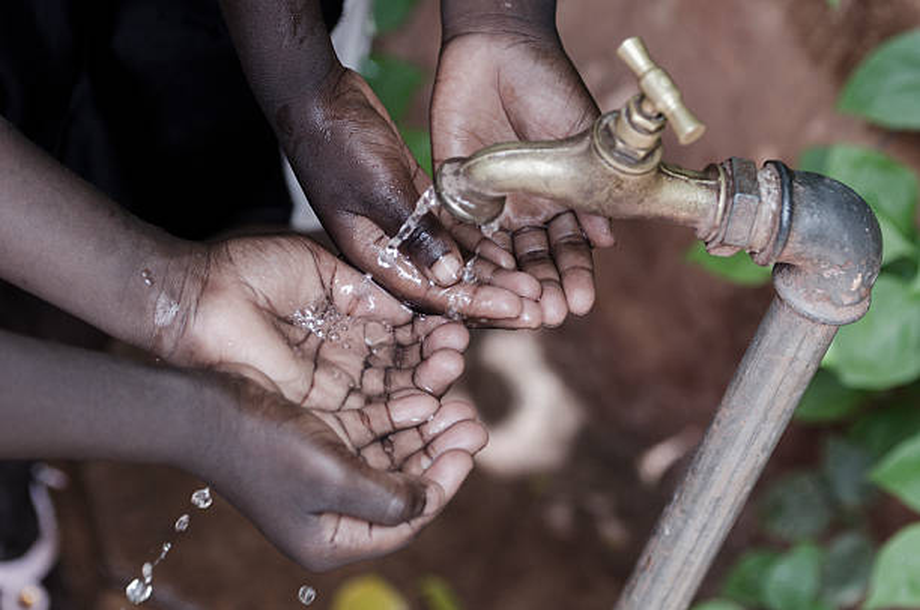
The depth at the faucet spout is 0.500m.
Between the brass faucet at (687, 194) and point (21, 113), the one that lies farther from the camera is point (21, 113).
The segment joining point (21, 113) and the brass faucet at (687, 194) has a length of 0.301m.
Looking through the camera, the corroded pipe joint at (801, 238) is about 0.491m away.
The real-world distance between the corroded pipe joint at (801, 238) and the faucet spout at (579, 182) is approximately 0.083m.
From the viewpoint of this photo, point (349, 113) is 0.628m away.
The camera is separated from point (143, 265) by 0.554m.
Point (710, 191) is at a depth of 0.498m.
